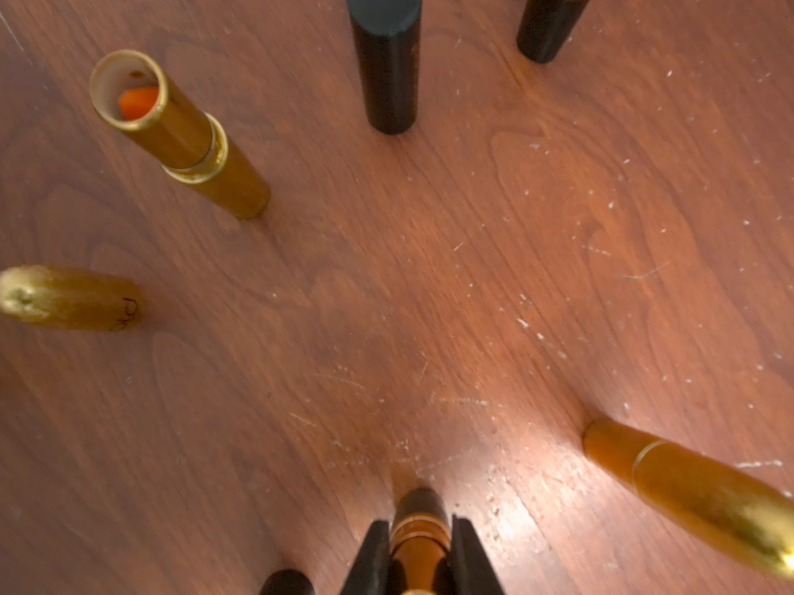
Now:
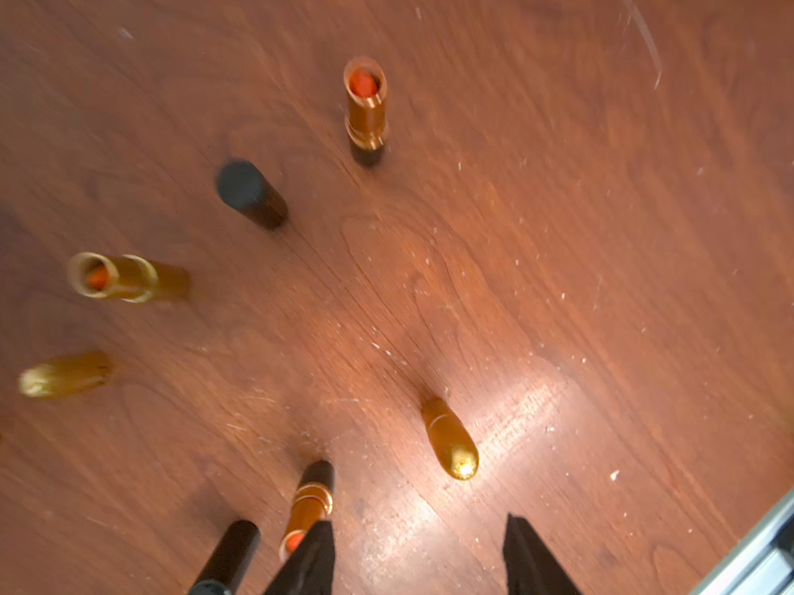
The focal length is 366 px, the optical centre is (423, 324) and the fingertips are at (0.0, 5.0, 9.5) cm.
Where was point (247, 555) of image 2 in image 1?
out of view
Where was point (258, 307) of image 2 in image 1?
[358, 244]
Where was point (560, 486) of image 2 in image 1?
out of view
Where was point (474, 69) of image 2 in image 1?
out of view
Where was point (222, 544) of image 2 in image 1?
out of view
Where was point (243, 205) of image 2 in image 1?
[386, 34]
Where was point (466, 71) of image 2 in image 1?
out of view
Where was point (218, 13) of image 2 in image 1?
out of view
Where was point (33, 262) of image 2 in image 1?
[65, 144]
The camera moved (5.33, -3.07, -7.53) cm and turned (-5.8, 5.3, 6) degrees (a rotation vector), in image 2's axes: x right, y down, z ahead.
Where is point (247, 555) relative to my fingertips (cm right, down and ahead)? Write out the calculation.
Same point in image 1: out of view, so can't triangulate
Depth by eye ≈ 19.8 cm
Right of the camera ≈ -9.6 cm
Down from the camera ≈ 11.7 cm
From the fingertips = (right, down, depth) - fingertips = (-9.6, 11.7, 19.8) - (0.0, 5.0, 9.5) = (-9.6, 6.7, 10.3) cm
Is that point where the fingertips would close? no
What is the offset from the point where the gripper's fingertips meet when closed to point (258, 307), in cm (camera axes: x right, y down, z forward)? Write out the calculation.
Same point in image 1: (358, 244)
Lens distortion: small
Corrected for the turn = (358, 244) rotated by (5.8, -5.3, -6) degrees = (310, 211)
Disparity in y = 211 - 307 = -96 px
Pixels from centre = 211 - 324 = -113 px
Depth = (focal length × move down - pixels from centre × move ahead) / disparity = (366 × (-3.07) - (-113) × (-7.53)) / (-96) = (-1123.62 - 850.89) / (-96) = -1974.51 / (-96) = 20.6 cm
Right of the camera = (x - centre x) × depth / focal length = (258 - 423) × 20.6 / 366 = -9.3 cm
Down from the camera = (y - centre y) × depth / focal length = (307 - 324) × 20.6 / 366 = -1.0 cm
From the fingertips = (right, down, depth) - fingertips = (-9.3, -1.0, 20.6) - (0.0, 5.0, 9.5) = (-9.3, -6.0, 11.1) cm
Is that point where the fingertips would close? no
